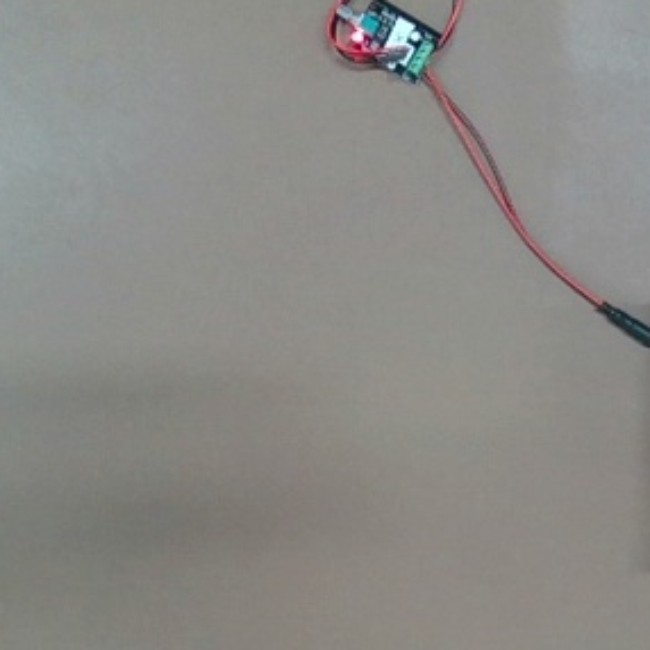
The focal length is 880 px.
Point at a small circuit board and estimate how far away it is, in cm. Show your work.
Pixel: (385, 23)
Edge pixels: (359, 18), (429, 60)
Span in the image = √((429 - 359)² + (60 - 18)²) = 82 px
True span ≈ 5.1 cm
Depth = focal length × true span / span in the image = 880 × 5.1 / 82 = 54.7 cm
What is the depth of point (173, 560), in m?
0.627
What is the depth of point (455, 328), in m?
0.591
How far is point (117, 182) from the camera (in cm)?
58.1
